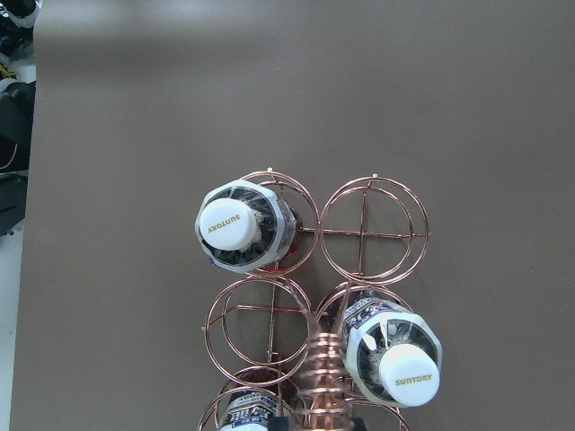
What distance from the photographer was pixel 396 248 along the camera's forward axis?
0.442m

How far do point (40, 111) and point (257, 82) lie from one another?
0.258 meters

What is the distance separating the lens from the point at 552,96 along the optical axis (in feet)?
1.431

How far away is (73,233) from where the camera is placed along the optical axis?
0.476 meters

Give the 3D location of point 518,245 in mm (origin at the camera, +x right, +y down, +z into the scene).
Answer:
(238, 28, 430)

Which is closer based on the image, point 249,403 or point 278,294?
point 249,403

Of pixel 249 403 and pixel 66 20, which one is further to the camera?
pixel 66 20

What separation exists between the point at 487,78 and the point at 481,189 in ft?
0.389

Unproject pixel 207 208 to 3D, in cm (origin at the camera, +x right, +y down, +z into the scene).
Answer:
(-4.7, -0.5, 24.8)

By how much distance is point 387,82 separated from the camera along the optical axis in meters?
0.454

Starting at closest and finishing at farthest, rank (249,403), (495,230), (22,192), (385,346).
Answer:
(385,346), (249,403), (495,230), (22,192)

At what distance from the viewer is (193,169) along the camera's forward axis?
0.468 metres

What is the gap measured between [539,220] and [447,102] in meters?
0.154

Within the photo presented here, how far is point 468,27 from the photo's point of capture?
0.449 m

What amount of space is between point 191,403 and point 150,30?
42.2 cm

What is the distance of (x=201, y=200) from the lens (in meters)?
0.464

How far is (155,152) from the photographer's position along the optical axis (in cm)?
47.3

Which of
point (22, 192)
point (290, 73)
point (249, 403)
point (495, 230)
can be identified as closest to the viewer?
point (249, 403)

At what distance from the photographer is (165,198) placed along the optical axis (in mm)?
469

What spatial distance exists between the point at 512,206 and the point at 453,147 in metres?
0.086

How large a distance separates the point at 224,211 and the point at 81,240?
303 mm

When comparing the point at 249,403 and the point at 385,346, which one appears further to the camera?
the point at 249,403

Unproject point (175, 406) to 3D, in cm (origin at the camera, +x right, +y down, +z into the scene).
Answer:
(-12.2, 20.5, 45.3)
